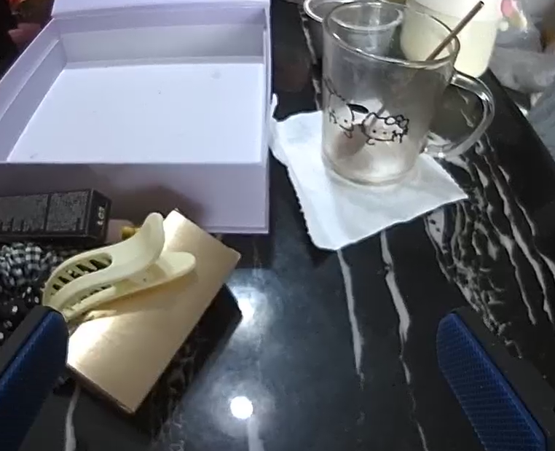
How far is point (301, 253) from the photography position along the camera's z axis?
278 mm

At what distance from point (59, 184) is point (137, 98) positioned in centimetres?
14.8

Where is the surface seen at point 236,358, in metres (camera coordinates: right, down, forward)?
(-0.021, 0.071, 0.233)

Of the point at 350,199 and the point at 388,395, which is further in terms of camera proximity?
the point at 350,199

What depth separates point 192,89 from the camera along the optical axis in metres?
0.38

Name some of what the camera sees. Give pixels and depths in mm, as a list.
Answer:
- white napkin (365, 198): 304 mm
- gold flat box (152, 336): 197 mm

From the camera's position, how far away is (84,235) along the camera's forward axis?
0.709ft

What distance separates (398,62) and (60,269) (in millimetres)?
200

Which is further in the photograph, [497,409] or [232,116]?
[232,116]

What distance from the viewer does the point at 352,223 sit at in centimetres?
29.1

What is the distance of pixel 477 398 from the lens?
91 mm

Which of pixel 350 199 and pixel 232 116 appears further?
pixel 232 116

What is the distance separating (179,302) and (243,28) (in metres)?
0.29

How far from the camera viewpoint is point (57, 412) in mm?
204

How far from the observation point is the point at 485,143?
0.35m

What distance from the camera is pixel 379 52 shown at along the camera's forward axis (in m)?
0.29

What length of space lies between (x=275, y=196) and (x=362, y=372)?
0.14m

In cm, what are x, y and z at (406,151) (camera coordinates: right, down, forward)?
(8.4, -4.7, 28.2)
